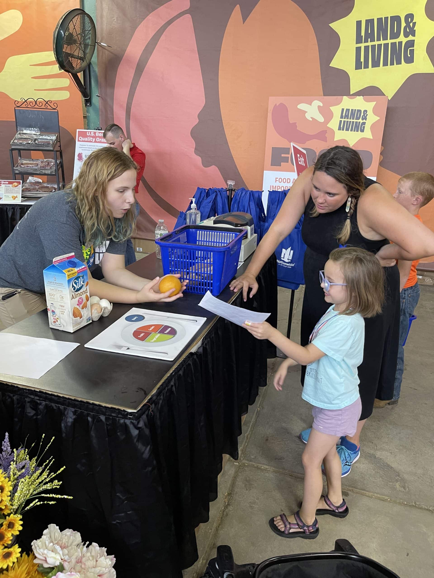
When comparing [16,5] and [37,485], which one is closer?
[37,485]

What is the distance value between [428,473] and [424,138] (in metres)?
3.56

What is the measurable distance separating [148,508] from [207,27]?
5199 mm

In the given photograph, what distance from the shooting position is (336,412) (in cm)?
143

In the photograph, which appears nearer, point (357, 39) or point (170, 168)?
point (357, 39)

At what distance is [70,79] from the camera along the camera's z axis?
5355 millimetres

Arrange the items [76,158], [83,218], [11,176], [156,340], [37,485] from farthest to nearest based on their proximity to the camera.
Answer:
[11,176] → [76,158] → [83,218] → [156,340] → [37,485]

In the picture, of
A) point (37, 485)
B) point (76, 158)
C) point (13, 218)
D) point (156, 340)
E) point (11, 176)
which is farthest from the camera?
point (11, 176)

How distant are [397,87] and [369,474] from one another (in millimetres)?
3933

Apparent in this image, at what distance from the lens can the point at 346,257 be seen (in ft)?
4.32

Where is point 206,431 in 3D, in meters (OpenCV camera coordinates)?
(-0.04, 0.53, 1.45)

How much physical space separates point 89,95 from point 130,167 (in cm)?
455

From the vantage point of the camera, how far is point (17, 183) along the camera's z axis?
13.2 ft

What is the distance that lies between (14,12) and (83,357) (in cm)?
621

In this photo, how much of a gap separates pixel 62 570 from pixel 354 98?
4.69 metres

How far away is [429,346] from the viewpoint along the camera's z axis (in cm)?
324

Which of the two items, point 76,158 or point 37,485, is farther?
point 76,158

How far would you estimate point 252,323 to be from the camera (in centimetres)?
127

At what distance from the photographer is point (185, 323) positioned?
1444mm

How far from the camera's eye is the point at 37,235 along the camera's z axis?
158 cm

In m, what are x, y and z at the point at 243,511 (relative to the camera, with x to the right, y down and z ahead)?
(0.11, 0.97, 1.71)

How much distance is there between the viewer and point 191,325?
1429 millimetres

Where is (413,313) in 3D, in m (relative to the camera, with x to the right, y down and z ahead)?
(1.42, 0.18, 2.83)
